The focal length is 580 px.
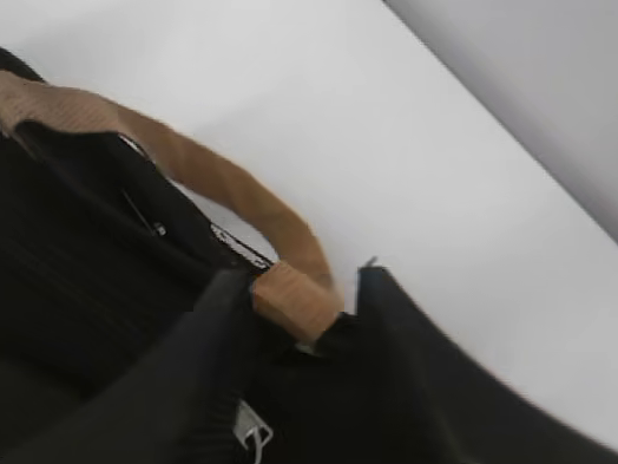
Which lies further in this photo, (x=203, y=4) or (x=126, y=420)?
(x=203, y=4)

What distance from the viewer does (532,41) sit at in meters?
0.370

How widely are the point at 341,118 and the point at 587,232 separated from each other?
0.579 feet

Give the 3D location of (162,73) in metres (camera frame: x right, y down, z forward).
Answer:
(-0.108, -0.116, 0.421)

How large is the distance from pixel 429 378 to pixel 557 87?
346 millimetres

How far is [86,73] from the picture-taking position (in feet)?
1.388

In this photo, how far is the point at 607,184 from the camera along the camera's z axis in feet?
1.262

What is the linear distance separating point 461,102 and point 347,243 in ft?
0.436

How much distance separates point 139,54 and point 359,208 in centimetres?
20.5

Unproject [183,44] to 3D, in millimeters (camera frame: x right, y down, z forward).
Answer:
(-95, -141, 430)

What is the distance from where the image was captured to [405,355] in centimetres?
8.6

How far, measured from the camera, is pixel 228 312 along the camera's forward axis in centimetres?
9.8

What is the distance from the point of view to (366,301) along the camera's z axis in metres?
0.107

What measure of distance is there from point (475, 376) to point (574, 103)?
0.337 meters

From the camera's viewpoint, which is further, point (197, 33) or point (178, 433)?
point (197, 33)

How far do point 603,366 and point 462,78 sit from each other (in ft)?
0.743

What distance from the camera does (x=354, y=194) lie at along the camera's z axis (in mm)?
380

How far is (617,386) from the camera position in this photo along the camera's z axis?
34.1 cm

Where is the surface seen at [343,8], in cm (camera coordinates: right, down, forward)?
(2.7, -17.1, 43.4)

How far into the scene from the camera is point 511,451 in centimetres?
6.4

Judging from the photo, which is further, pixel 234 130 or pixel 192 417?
pixel 234 130
